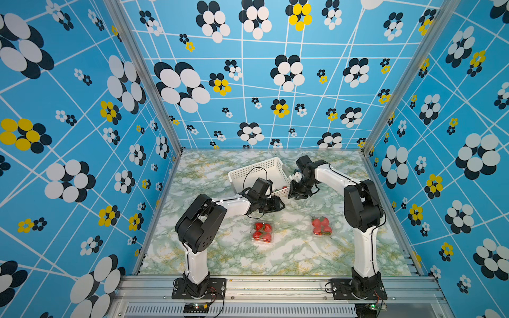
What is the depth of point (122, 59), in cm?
76.9
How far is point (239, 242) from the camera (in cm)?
87.0
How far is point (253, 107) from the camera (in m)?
1.037
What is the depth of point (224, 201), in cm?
59.0
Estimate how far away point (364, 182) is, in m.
0.582
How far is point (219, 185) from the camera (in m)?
1.059
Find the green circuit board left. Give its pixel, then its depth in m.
(187, 308), 0.732 m
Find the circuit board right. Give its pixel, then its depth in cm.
(382, 307), 67.7 cm
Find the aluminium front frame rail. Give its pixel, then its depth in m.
(250, 298), 0.744 m
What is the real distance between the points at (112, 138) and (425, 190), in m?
1.263
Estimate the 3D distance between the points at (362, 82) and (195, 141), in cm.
97.3
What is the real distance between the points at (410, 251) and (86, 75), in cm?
142.6
